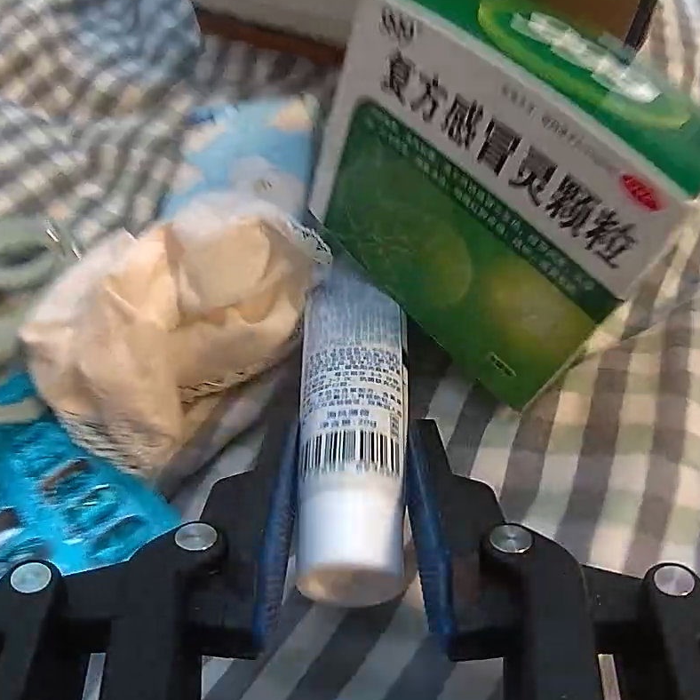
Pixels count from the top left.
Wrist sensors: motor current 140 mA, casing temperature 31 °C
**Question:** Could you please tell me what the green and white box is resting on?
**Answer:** A checked cloth

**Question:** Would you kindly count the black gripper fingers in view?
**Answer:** Two

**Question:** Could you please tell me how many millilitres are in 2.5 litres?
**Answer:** 2,500 millilitres

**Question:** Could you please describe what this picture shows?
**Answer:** A black gripper is positioned around a white tube with a barcode on a checked cloth, with a green and white box, a peach-coloured lace-trimmed item and blue packs nearby.

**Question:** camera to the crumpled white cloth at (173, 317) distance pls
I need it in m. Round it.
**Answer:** 0.15

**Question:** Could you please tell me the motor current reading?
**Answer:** The motor current is 140 mA.

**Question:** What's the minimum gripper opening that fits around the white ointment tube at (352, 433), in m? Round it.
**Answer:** 0.02

